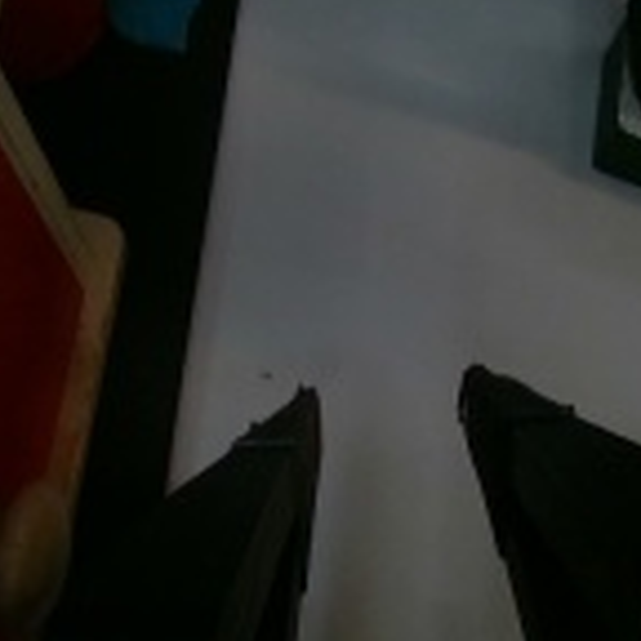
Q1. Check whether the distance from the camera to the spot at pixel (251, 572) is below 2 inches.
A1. No

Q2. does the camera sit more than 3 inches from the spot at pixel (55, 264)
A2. Yes

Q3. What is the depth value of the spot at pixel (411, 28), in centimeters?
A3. That's 22.7 centimeters.

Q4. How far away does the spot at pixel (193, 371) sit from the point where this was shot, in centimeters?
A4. The depth is 19.8 centimeters.

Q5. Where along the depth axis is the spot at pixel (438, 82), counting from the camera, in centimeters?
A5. The spot at pixel (438, 82) sits about 22.3 centimeters away.

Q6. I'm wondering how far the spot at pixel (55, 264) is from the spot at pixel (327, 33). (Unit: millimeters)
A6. My estimate is 104 millimeters.

